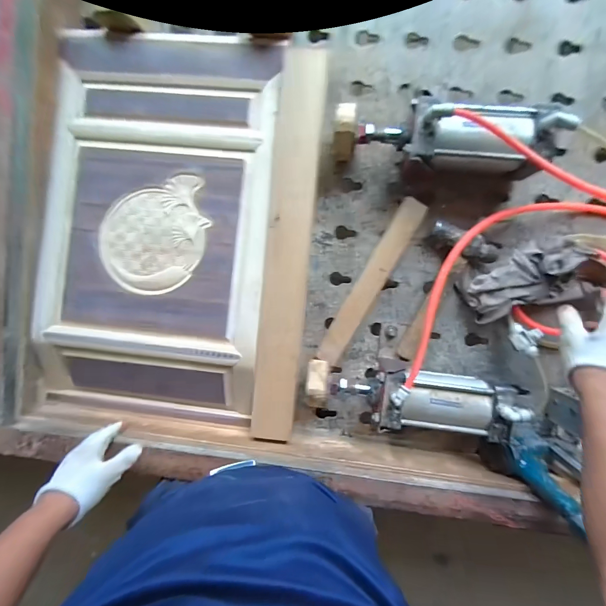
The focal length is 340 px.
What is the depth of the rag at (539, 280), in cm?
60.0
